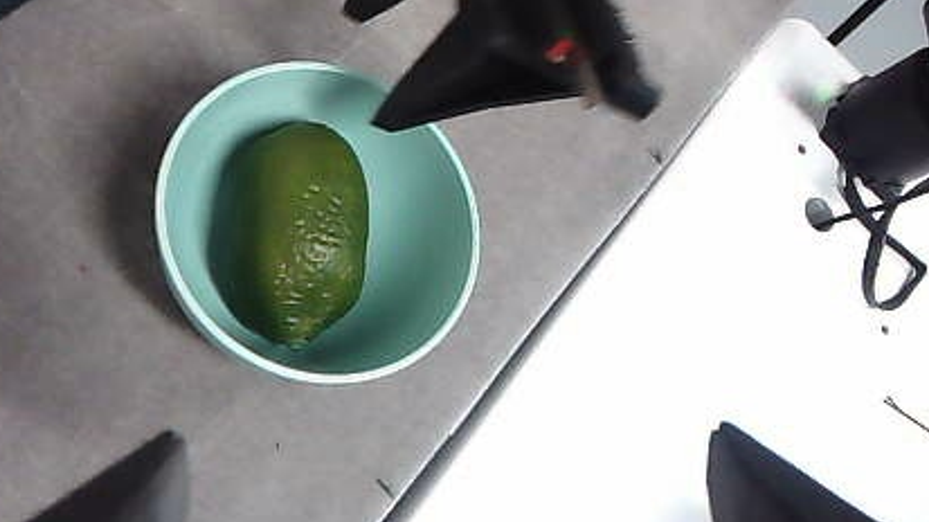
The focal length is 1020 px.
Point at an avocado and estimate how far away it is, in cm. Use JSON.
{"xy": [302, 230], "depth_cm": 36.5}
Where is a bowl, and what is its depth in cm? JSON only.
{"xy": [424, 196], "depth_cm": 40.8}
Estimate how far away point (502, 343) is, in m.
0.445
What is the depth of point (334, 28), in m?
0.459
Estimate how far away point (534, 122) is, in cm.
49.1
